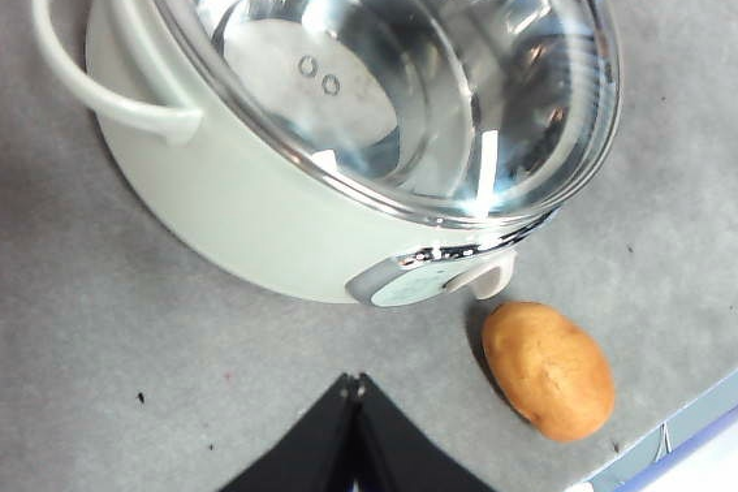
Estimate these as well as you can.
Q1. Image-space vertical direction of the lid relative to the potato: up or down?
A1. Up

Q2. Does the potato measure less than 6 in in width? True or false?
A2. True

